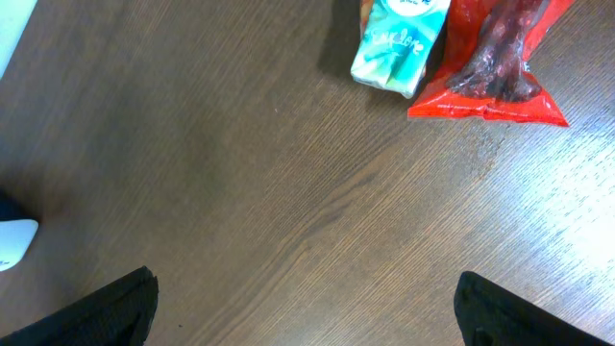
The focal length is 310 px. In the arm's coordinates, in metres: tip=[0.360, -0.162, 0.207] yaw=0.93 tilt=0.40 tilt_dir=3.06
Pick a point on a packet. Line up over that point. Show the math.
Packet: at (402, 25)
Going straight down, the gripper lands at: (354, 187)
Error right in the picture ≈ 0.036 m
Error up in the picture ≈ 0.132 m
Picture right, in the arm's axes = (cos(yaw), sin(yaw)) = (cos(0.93), sin(0.93)) = (0.598, 0.802)
Picture up, in the arm's axes = (-sin(yaw), cos(yaw)) = (-0.802, 0.598)
Move = error right · picture right + error up · picture up = 0.036 · (0.598, 0.802) + 0.132 · (-0.802, 0.598) = (-0.084, 0.108) m
Goal = tip + move = (0.360, -0.162) + (-0.084, 0.108) = (0.276, -0.054) m
Distance to move = √((-0.084)² + 0.108²) = 0.137 m
Lined up before the move (within 0.02 m)? 0.137 ≥ 0.02, so no
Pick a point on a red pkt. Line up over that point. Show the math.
Red pkt: at (483, 86)
Going straight down, the gripper lands at: (354, 187)
Error right in the picture ≈ 0.094 m
Error up in the picture ≈ 0.085 m
Picture right, in the arm's axes = (cos(yaw), sin(yaw)) = (cos(0.93), sin(0.93)) = (0.598, 0.802)
Picture up, in the arm's axes = (-sin(yaw), cos(yaw)) = (-0.802, 0.598)
Move = error right · picture right + error up · picture up = 0.094 · (0.598, 0.802) + 0.085 · (-0.802, 0.598) = (-0.012, 0.126) m
Goal = tip + move = (0.360, -0.162) + (-0.012, 0.126) = (0.348, -0.036) m
Distance to move = √((-0.012)² + 0.126²) = 0.127 m
Lined up before the move (within 0.02 m)? 0.127 ≥ 0.02, so no
